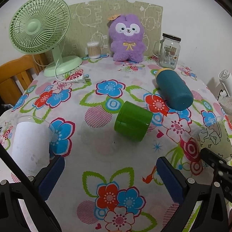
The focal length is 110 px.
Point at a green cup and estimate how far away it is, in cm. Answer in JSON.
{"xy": [132, 123], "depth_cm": 14.9}
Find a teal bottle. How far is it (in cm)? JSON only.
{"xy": [173, 89], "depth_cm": 19.3}
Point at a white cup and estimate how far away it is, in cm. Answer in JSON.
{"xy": [31, 142], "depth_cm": 12.0}
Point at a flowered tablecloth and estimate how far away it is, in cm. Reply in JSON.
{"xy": [105, 160], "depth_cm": 16.2}
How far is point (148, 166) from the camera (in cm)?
15.2
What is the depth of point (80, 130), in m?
0.196
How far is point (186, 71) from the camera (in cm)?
35.6
